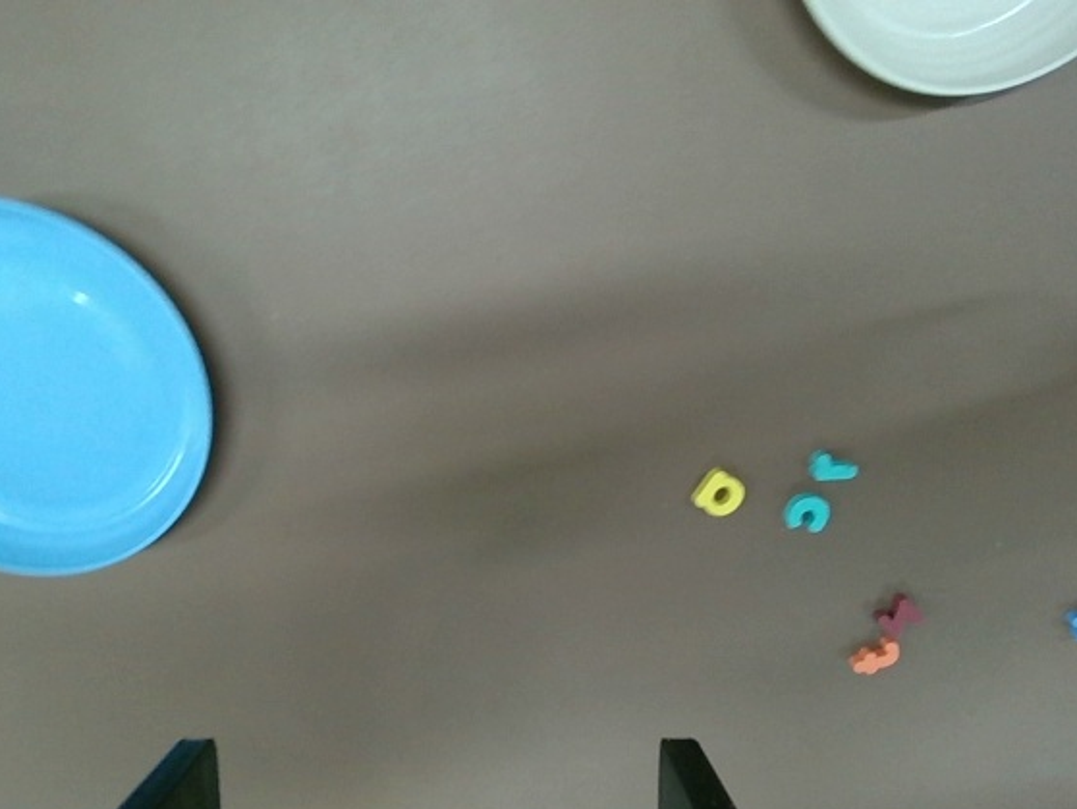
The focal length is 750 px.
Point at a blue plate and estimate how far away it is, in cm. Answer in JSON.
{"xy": [39, 404], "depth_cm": 40.2}
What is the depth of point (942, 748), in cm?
52.4
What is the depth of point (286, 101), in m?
0.363
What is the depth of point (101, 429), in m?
0.408
